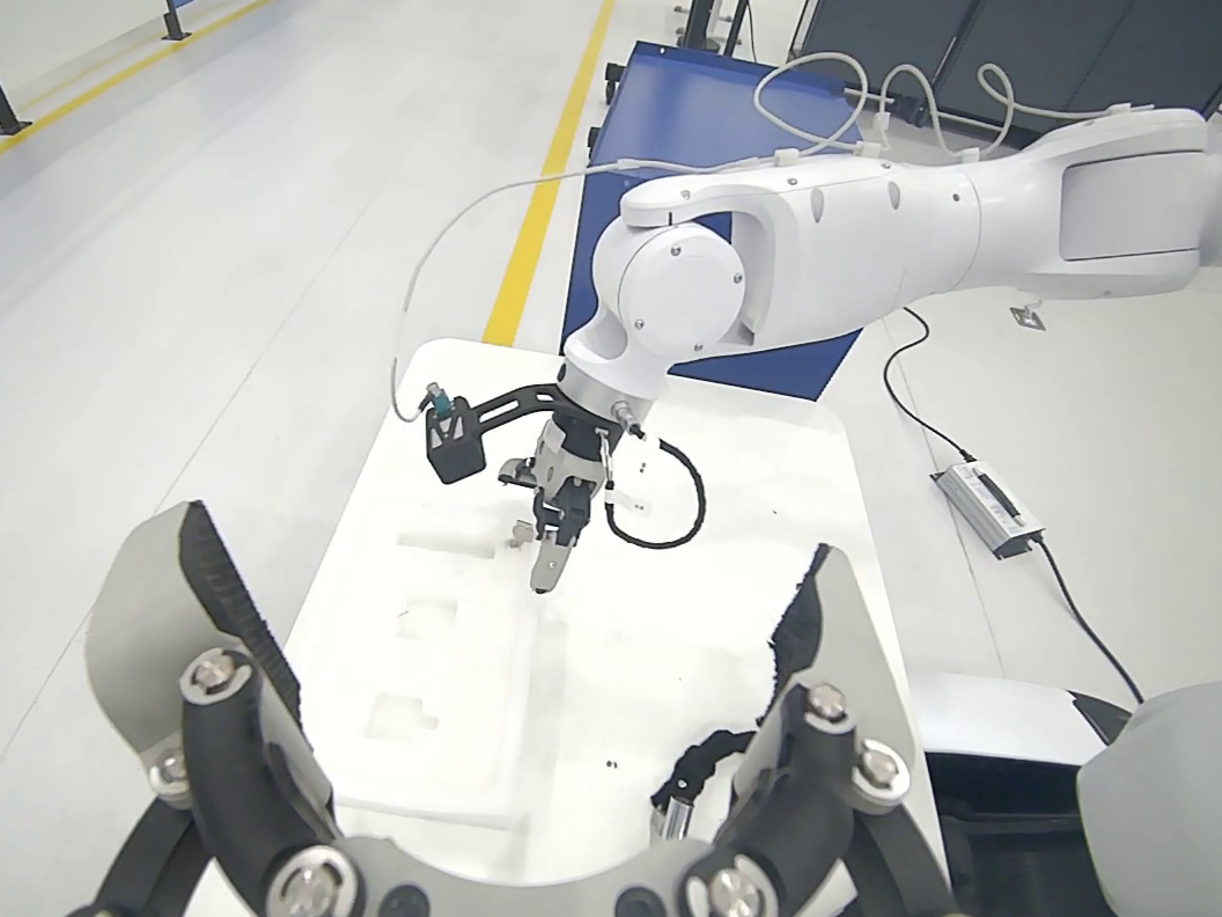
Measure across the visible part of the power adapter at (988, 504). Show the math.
Physical size ≈ 29.0 cm
Opposite edges: (955, 464), (1027, 551)
Size in the image = sqrt((1027 - 955)^2 + (551 - 464)^2) = 113 px
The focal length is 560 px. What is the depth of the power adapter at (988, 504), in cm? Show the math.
Distance from the camera = focal length * physical size / size in the image = 560 * 29.0 / 113 = 143.7 cm
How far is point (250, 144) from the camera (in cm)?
240.6
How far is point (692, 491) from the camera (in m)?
0.66
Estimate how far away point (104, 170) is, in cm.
220.5
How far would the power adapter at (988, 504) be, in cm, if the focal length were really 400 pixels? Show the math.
Distance from the camera = focal length * physical size / size in the image = 400 * 29.0 / 113 = 102.7 cm
